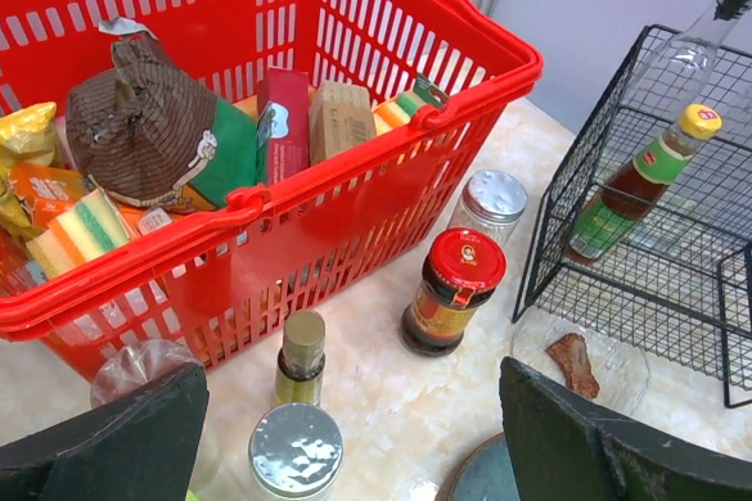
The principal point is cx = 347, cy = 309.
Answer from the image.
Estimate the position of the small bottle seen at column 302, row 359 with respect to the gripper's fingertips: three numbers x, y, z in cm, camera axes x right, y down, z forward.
[-3.3, 1.6, 20.8]
